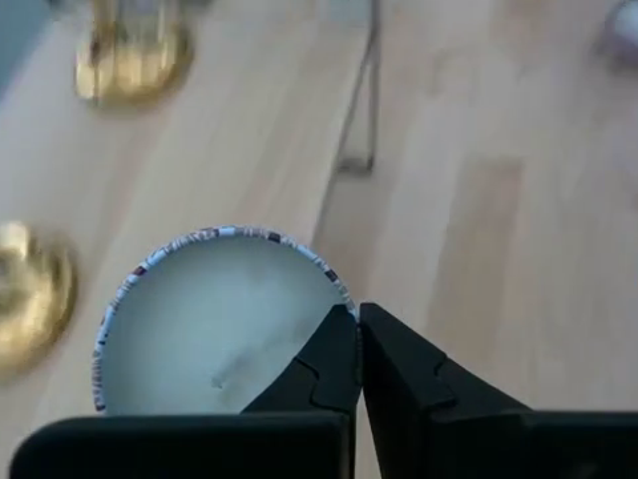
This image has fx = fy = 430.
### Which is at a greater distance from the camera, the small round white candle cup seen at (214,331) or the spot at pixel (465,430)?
The small round white candle cup seen at (214,331).

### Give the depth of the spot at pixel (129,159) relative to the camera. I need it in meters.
0.209 meters.

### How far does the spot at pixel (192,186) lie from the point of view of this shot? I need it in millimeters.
198 millimeters.

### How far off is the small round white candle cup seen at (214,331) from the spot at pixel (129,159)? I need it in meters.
0.133 meters.

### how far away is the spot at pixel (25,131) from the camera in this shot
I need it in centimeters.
22.4 centimeters.

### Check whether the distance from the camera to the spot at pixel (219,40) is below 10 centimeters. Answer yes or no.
No.

